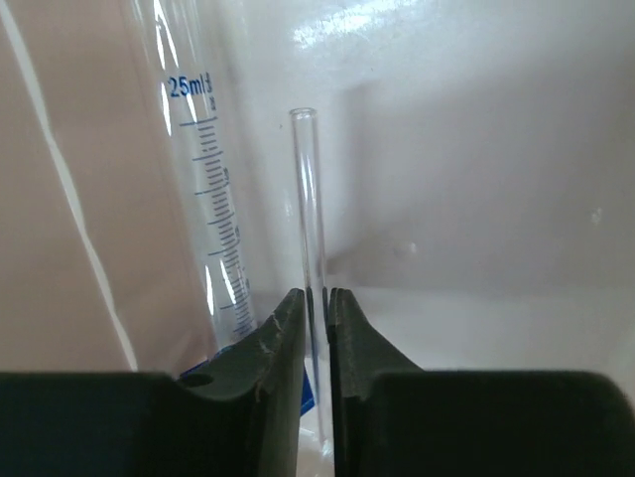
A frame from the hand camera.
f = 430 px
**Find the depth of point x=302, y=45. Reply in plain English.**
Roughly 0.122 meters from the viewpoint.

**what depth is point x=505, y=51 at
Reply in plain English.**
The depth is 0.104 meters.

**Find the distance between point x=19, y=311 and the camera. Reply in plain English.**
Somewhere near 0.111 meters.

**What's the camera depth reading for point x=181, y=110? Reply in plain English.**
Approximately 0.120 meters.

